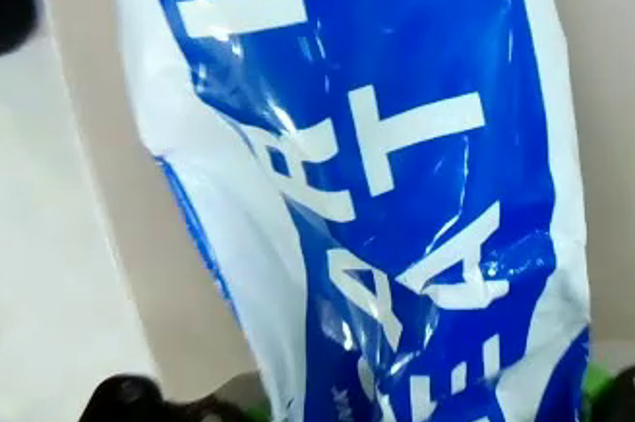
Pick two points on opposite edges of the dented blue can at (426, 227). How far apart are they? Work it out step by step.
True size ≈ 5.4 cm
Edge pixels: (203, 254), (583, 209)
Apparent size = √((583 - 203)² + (254 - 209)²) = 383 px
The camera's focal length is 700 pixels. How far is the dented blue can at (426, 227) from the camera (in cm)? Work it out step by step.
Distance from the camera = focal length · true size / apparent size = 700 · 5.4 / 383 = 9.9 cm
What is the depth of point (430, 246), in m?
0.094
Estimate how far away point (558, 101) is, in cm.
9.4
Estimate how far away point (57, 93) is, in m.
1.054
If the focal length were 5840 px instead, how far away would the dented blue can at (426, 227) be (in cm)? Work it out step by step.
Distance from the camera = focal length · true size / apparent size = 5840 · 5.4 / 383 = 82.3 cm
